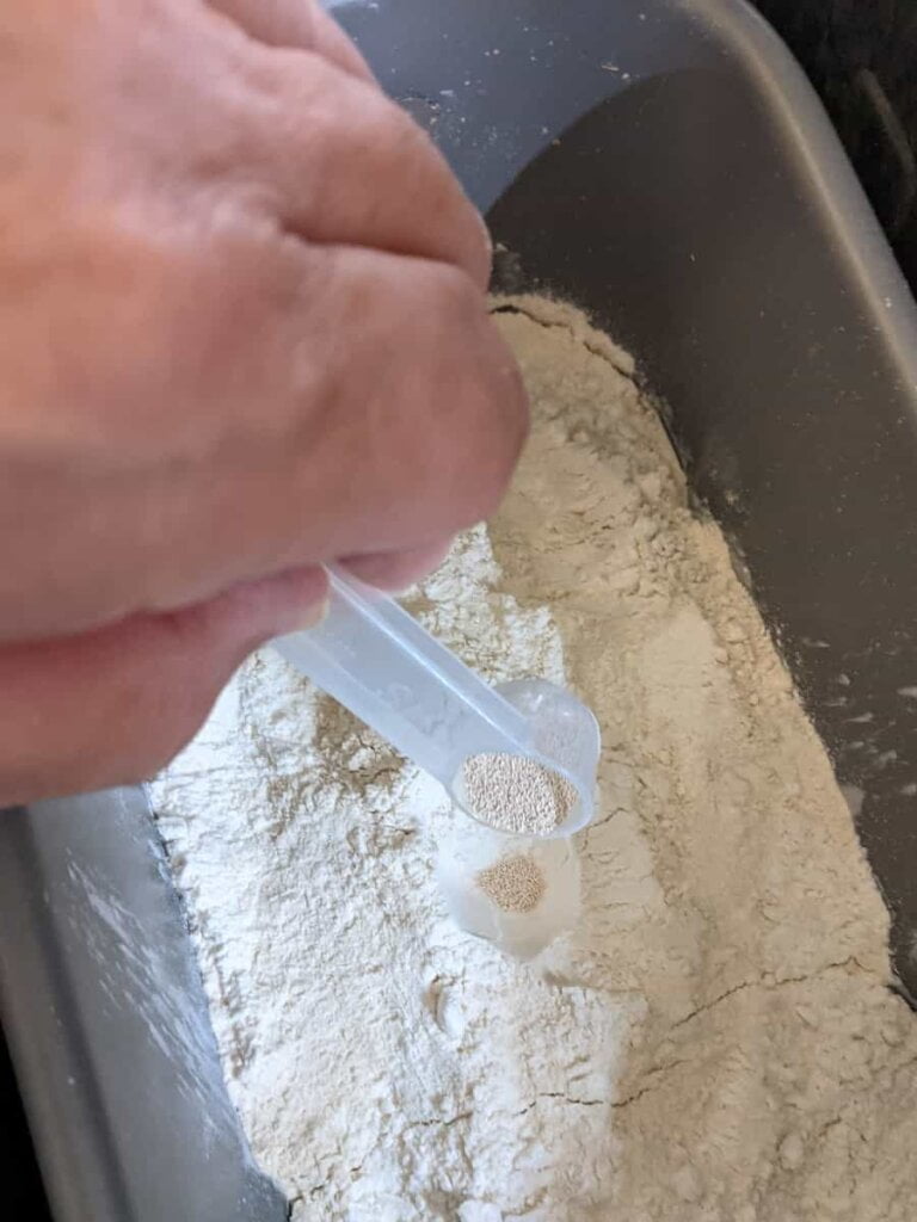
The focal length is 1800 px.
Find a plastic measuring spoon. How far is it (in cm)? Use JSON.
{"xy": [441, 698], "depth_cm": 32.2}
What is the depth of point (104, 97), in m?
0.217
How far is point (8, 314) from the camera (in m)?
0.207
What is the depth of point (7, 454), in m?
0.207
